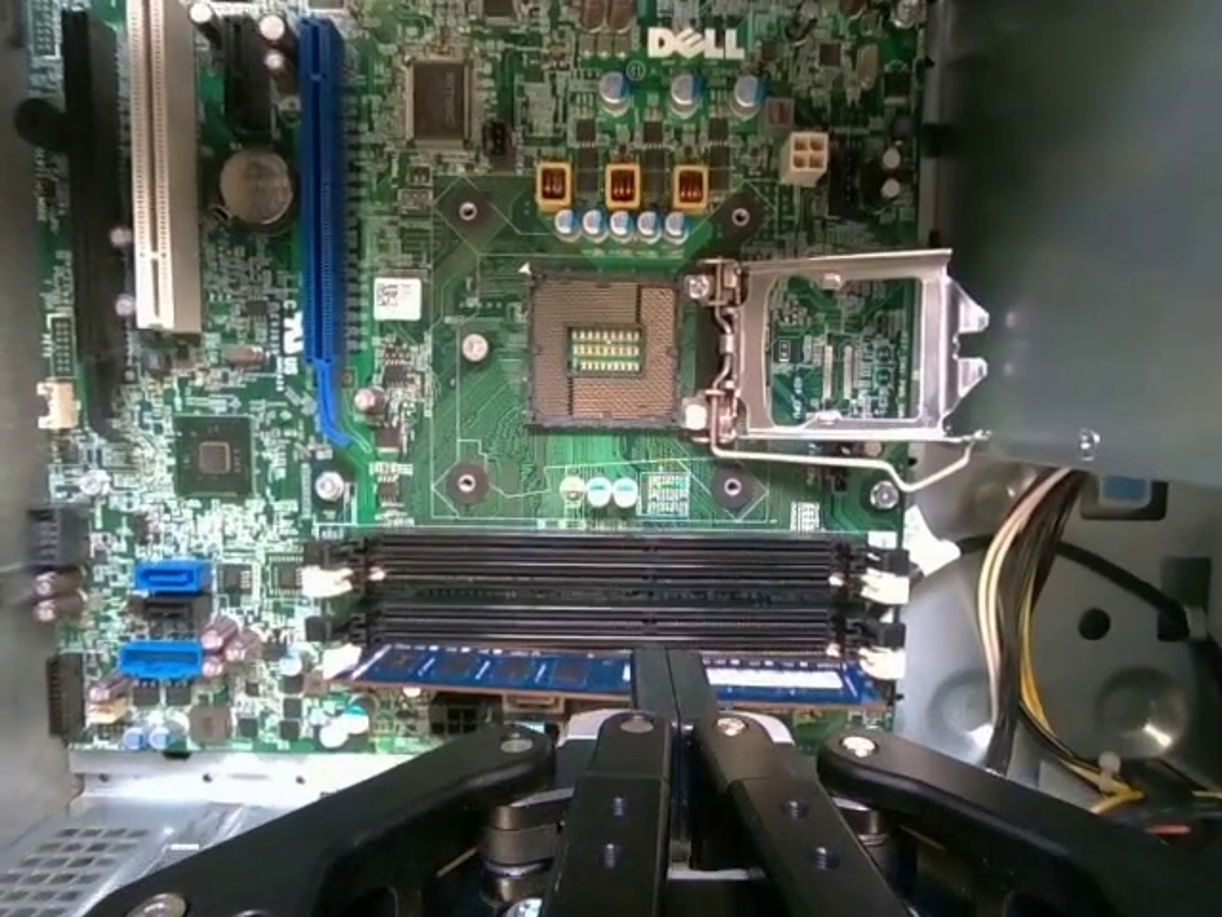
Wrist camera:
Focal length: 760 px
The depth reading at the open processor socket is 21.0 centimetres.
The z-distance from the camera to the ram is 19.9 centimetres.
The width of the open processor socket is 4.0 centimetres.
